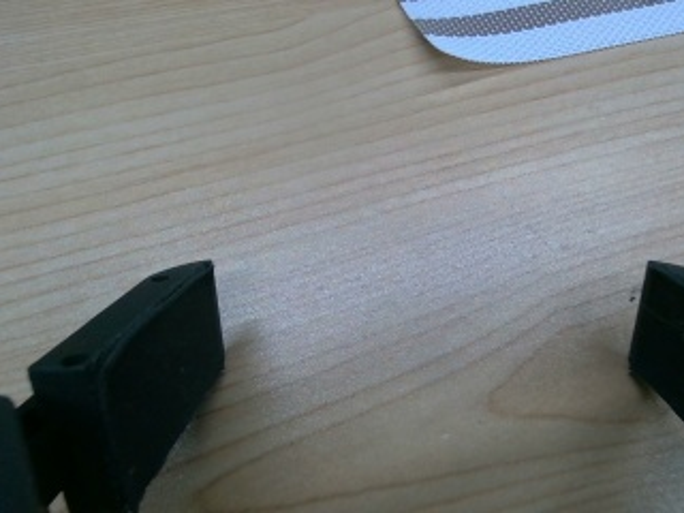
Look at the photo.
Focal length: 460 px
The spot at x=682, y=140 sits 12 centimeters from the camera.
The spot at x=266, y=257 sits 11 centimeters from the camera.
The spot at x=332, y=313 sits 10 centimeters from the camera.
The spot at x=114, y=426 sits 6 centimeters from the camera.
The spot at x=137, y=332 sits 7 centimeters from the camera.
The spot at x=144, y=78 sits 14 centimeters from the camera.
